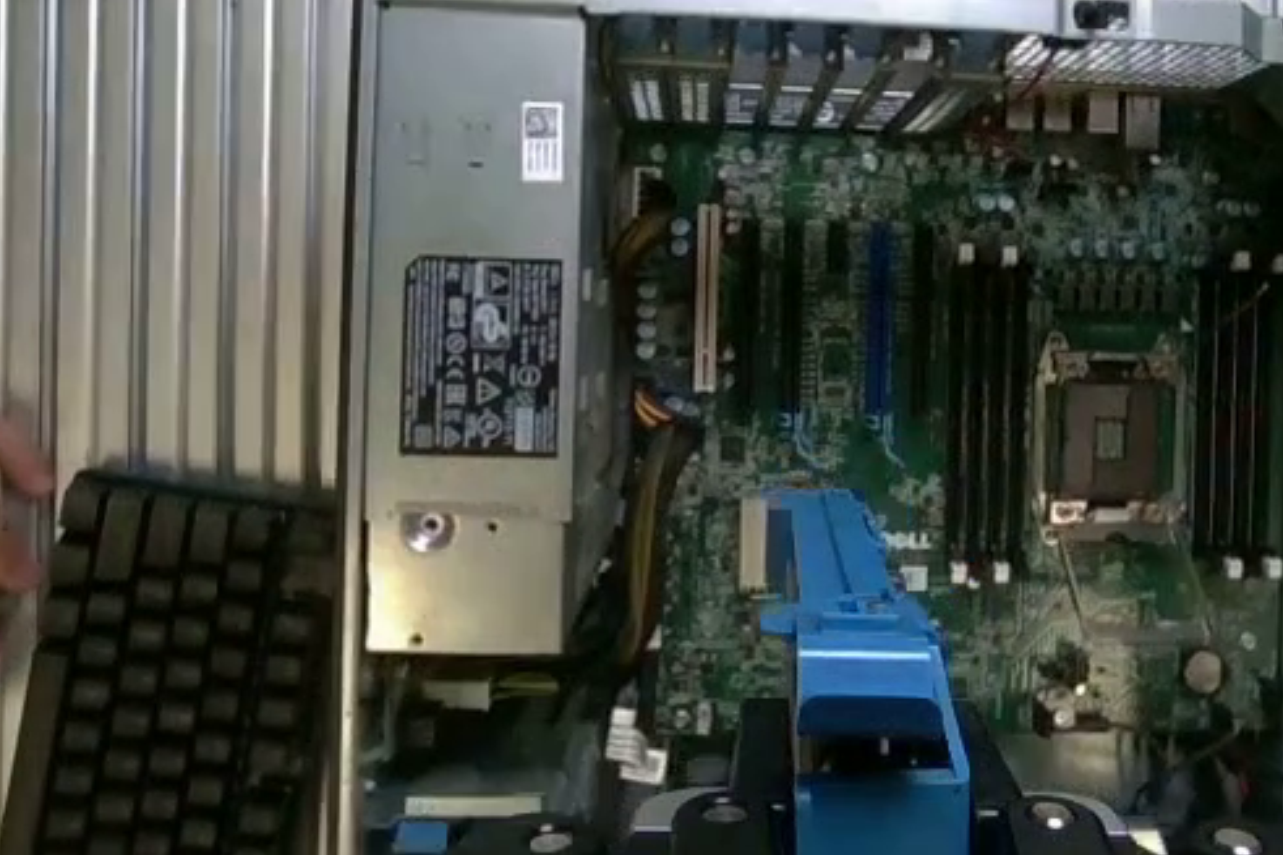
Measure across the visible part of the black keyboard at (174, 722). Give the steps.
Physical size ≈ 12.3 cm
Edges: (26, 699), (313, 745)
Size in pixels = √((313 - 26)² + (745 - 699)²) = 291 px
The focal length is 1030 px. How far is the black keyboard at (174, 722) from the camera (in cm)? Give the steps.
Depth = focal length × physical size / size in pixels = 1030 × 12.3 / 291 = 43.5 cm
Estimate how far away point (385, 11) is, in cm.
32.8
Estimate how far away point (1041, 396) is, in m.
0.497
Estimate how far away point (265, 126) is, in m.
0.487
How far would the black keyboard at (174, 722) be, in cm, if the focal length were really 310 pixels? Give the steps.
Depth = focal length × physical size / size in pixels = 310 × 12.3 / 291 = 13.1 cm
